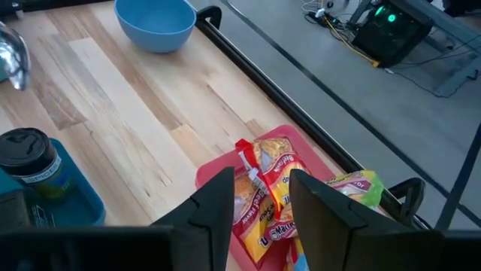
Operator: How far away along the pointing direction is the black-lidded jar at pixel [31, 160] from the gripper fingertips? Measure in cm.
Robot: ~11.2 centimetres
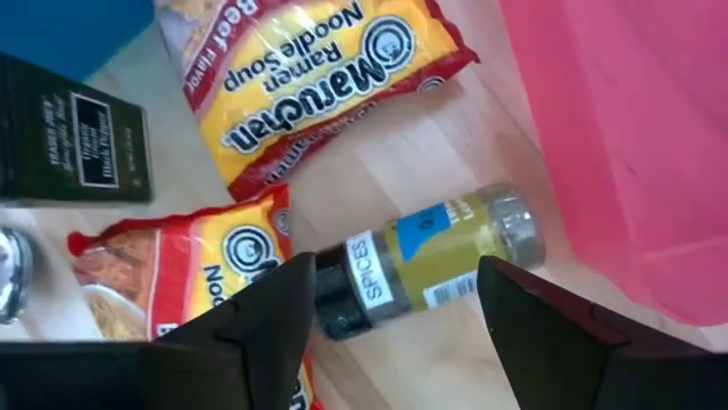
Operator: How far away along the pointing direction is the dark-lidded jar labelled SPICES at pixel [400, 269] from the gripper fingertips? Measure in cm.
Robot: ~4.6 centimetres
